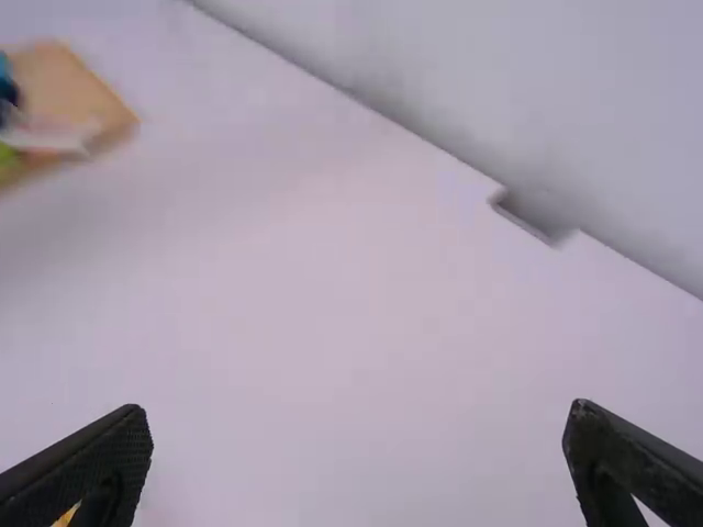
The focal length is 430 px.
The surface at 685,70 lies at a distance from the surface at 386,193 of about 20.3 centimetres.
From the lens, the surface at 56,184 is about 36.0 centimetres away.
As the crow flies, the surface at 603,230 to the surface at 153,90 is 44.9 centimetres.
Measured from the camera, the surface at 386,193 is 35.2 centimetres away.
The vector from the surface at 56,184 to the surface at 376,381 has a length of 31.5 centimetres.
Looking through the camera, the surface at 145,134 is about 40.1 centimetres away.
Of the surface at 153,90 and the surface at 603,230, the more distant from the viewpoint is the surface at 153,90.
The surface at 685,70 is at a depth of 24.7 centimetres.
